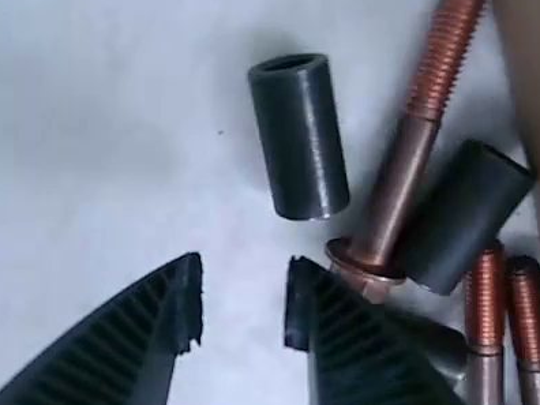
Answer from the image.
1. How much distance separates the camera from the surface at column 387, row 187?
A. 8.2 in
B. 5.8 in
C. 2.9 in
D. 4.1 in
B.
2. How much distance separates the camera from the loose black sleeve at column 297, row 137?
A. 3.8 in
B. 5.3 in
B.
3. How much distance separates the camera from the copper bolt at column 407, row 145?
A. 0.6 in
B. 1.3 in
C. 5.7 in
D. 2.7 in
C.
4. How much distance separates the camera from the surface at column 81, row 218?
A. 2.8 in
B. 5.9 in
B.
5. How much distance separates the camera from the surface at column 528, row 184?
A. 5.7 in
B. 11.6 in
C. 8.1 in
A.
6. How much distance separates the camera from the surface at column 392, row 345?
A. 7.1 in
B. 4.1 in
B.
